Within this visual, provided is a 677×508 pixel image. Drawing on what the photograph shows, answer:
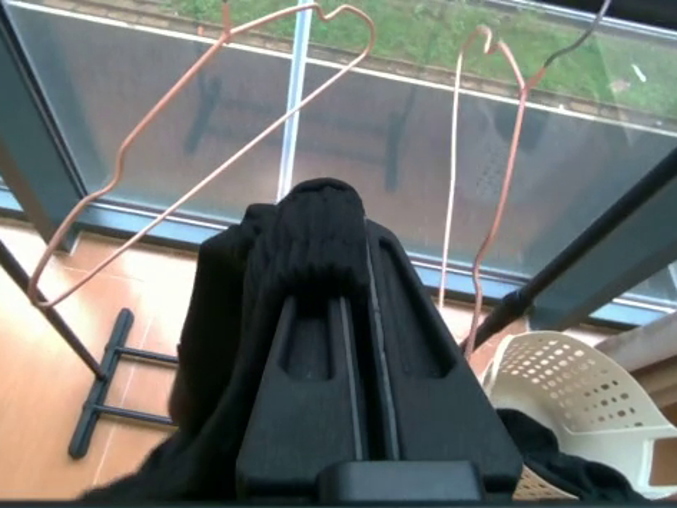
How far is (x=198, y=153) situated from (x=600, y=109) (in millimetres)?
932

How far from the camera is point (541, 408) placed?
1338mm

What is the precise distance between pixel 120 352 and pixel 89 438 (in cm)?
22.4

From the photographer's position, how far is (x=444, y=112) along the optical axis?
3.265 ft

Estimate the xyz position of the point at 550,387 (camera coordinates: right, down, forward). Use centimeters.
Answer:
(58.6, 36.9, 130.0)

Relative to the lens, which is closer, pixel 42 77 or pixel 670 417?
pixel 42 77

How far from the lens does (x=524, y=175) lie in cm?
113.3

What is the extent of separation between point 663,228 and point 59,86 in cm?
141.4

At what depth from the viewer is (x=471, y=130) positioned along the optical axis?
1035mm

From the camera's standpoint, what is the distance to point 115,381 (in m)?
1.20

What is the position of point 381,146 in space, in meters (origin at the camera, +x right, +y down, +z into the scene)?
(0.101, -0.255, 1.101)

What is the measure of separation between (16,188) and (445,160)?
107.2 centimetres

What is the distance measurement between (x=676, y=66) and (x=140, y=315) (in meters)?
1.37

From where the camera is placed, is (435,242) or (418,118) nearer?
(418,118)

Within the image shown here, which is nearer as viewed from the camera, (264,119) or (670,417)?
(264,119)

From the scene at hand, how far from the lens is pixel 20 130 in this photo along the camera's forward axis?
40.72 inches

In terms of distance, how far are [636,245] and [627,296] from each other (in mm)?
506

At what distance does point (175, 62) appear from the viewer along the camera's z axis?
96.0 cm

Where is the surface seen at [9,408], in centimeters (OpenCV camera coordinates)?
(-84.0, 39.5, 111.5)

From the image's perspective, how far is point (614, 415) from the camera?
1.17m

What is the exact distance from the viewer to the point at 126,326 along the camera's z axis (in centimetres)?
124.8
